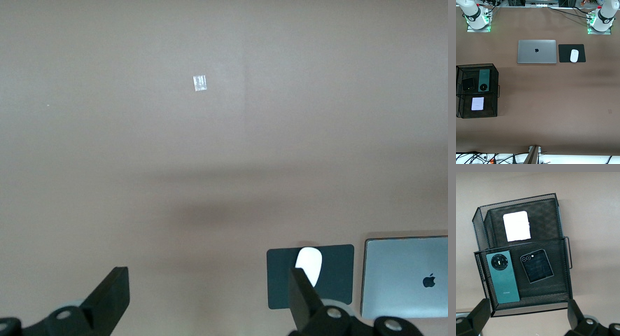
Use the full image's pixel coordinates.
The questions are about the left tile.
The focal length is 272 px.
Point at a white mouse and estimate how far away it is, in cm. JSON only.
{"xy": [308, 264], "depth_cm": 63.0}
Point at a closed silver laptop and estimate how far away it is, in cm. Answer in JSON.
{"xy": [406, 276], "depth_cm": 64.2}
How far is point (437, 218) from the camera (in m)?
0.62
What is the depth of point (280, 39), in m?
0.54
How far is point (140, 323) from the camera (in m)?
0.68
